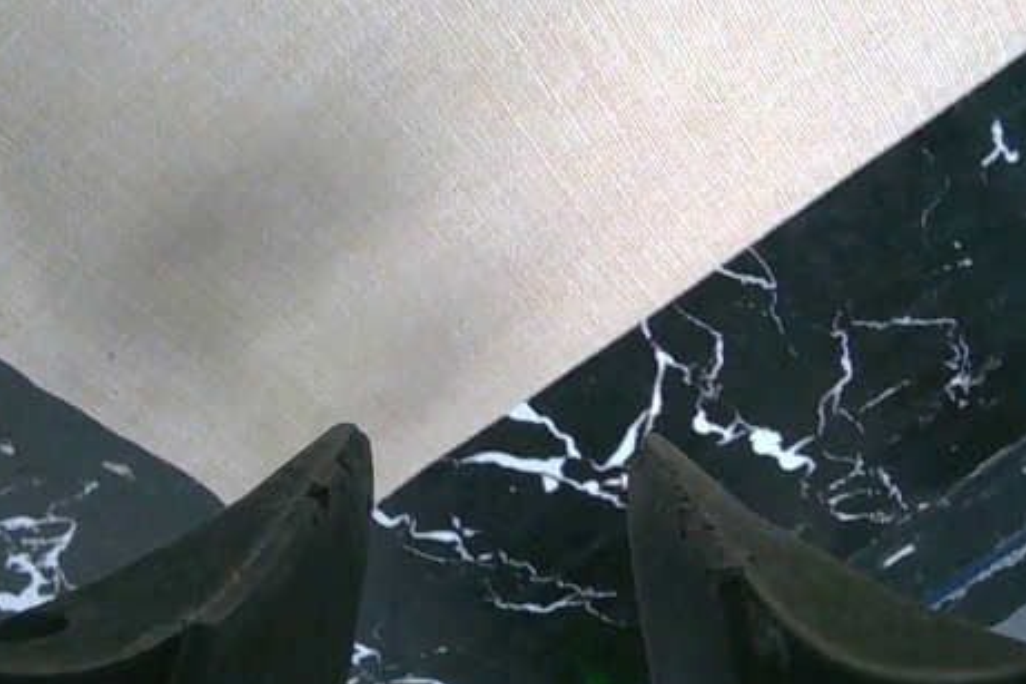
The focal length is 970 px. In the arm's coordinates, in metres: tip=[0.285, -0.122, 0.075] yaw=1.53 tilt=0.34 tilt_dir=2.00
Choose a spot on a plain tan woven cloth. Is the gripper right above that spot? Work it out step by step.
Plain tan woven cloth: pixel (288, 88)
Spot straight below the gripper: (407, 226)
Error right in the picture ≈ -0.018 m
Error up in the picture ≈ 0.032 m
Picture right, in the arm's axes = (cos(yaw), sin(yaw)) = (cos(1.53), sin(1.53)) = (0.041, 0.999)
Picture up, in the arm's axes = (-sin(yaw), cos(yaw)) = (-0.999, 0.041)
Move = error right × picture right + error up × picture up = -0.018 × (0.041, 0.999) + 0.032 × (-0.999, 0.041) = (-0.033, -0.017) m
Target = tip + move = (0.285, -0.122) + (-0.033, -0.017) = (0.252, -0.139) m
Length of the move = √((-0.033)² + (-0.017)²) = 0.037 m
Lined up (within 0.02 m)? 0.037 ≥ 0.02, so no
